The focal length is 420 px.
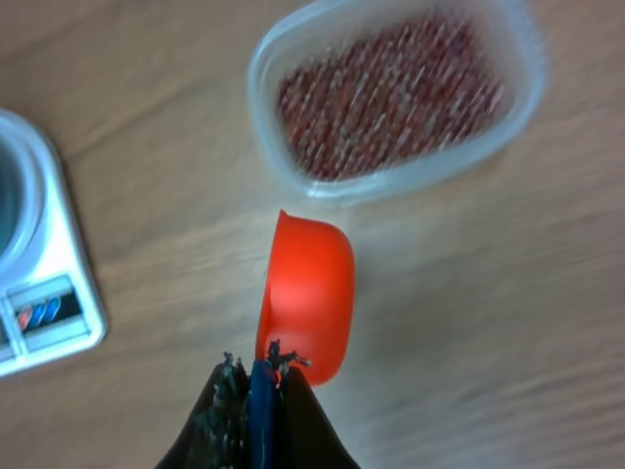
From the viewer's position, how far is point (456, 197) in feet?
1.020

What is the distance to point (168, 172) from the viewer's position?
336mm

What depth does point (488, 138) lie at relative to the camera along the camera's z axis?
24.2cm

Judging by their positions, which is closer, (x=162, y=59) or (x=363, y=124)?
(x=363, y=124)

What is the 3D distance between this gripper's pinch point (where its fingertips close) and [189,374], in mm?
261

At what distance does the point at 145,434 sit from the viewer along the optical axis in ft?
1.082

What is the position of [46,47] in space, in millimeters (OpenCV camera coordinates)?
(-238, -167, 353)

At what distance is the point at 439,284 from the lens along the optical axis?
0.310 meters

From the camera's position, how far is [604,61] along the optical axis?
30.4 cm

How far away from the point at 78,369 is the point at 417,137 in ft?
1.054

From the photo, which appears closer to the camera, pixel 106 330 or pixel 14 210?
pixel 14 210

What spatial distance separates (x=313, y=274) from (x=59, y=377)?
31.7cm

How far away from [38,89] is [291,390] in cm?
39.8

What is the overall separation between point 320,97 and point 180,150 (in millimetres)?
127

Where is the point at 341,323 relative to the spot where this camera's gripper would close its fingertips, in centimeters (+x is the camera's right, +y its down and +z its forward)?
(1.9, -0.6, 4.3)

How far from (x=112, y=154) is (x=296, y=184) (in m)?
0.188

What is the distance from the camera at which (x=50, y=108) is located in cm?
35.0

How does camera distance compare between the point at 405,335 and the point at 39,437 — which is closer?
the point at 405,335

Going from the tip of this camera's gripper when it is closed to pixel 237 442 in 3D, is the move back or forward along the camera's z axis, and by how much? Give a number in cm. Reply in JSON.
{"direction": "back", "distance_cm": 3.3}

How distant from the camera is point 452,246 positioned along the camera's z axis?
310 millimetres

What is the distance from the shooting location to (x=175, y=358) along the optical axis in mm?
330

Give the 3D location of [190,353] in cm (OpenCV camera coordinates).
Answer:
(-9.7, 9.5, 32.8)

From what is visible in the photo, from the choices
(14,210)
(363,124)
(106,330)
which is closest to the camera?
(363,124)

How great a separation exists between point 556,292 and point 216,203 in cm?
25.0

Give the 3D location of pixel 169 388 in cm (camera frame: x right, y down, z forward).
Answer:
(-11.4, 12.4, 32.9)

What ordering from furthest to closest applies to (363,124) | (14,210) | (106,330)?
1. (106,330)
2. (14,210)
3. (363,124)

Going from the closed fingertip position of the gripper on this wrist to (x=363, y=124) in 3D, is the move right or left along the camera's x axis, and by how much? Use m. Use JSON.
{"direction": "right", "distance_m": 0.041}
